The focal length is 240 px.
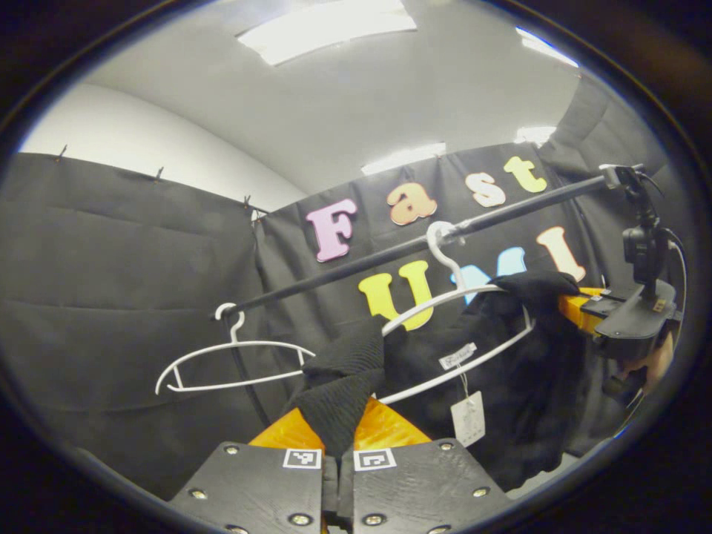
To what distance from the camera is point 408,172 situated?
1229 mm

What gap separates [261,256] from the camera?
1.310 m

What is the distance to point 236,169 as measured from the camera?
1.854 meters

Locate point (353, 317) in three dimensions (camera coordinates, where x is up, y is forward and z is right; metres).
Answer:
(-0.265, 1.082, -0.010)

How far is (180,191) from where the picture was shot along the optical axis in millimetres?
1015

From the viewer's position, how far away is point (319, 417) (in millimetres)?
90

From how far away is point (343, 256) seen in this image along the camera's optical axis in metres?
1.200

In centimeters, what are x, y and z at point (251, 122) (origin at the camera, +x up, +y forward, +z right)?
(163.8, 177.0, -100.1)

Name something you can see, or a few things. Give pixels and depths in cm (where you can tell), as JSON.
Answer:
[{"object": "black rail", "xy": [412, 245], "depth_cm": 31.3}, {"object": "white hanger", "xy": [424, 310]}, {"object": "black garment", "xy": [501, 386], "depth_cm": 24.1}, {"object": "neck label", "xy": [458, 355], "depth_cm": 26.2}, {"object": "hanging paper tag", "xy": [469, 417], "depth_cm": 22.9}]

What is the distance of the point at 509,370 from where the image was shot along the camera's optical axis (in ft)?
0.806

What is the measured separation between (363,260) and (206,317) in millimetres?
870

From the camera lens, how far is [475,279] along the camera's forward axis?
949mm

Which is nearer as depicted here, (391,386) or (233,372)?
(391,386)

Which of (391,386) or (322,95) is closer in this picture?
(391,386)

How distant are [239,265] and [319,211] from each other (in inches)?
22.51

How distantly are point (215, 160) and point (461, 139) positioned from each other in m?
2.735

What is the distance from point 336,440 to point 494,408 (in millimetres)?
289

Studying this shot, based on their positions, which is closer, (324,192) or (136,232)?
(136,232)
